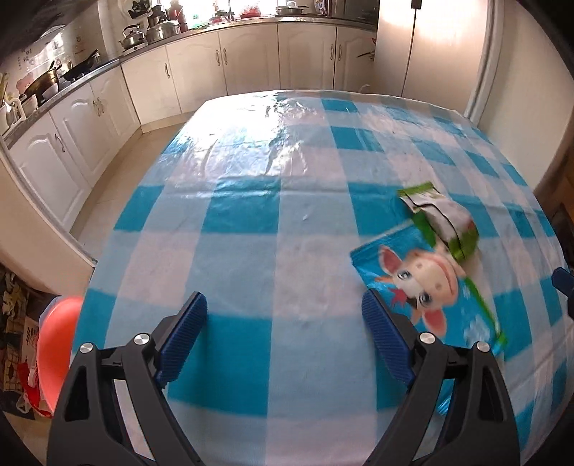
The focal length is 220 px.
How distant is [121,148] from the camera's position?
1.262 m

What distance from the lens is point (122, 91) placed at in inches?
43.10

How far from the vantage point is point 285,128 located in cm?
24.6

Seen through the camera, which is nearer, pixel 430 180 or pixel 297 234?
pixel 297 234

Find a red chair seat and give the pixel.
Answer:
[57, 344]

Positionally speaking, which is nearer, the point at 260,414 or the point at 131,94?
the point at 260,414

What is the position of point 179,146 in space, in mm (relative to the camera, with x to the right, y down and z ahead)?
(-129, -107, 234)

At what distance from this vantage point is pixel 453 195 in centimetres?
17.7

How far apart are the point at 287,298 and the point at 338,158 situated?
148mm

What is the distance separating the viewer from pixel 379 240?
137mm

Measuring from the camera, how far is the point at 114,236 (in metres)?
0.153

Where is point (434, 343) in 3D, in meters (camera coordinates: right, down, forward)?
(0.057, 0.042, 0.062)

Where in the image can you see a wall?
[520, 89]

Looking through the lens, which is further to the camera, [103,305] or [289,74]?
[289,74]

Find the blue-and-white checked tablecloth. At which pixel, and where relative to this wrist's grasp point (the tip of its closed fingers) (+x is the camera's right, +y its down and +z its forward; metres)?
(250, 251), offset (-0.022, -0.023, 0.013)

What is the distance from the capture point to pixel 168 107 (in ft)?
4.591

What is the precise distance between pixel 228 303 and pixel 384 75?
130.6 cm

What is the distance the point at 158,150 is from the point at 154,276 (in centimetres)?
158.3

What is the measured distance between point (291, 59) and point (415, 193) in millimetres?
1593

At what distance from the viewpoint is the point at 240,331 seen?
112 millimetres

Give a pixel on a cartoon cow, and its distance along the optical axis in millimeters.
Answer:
(426, 283), 112 millimeters
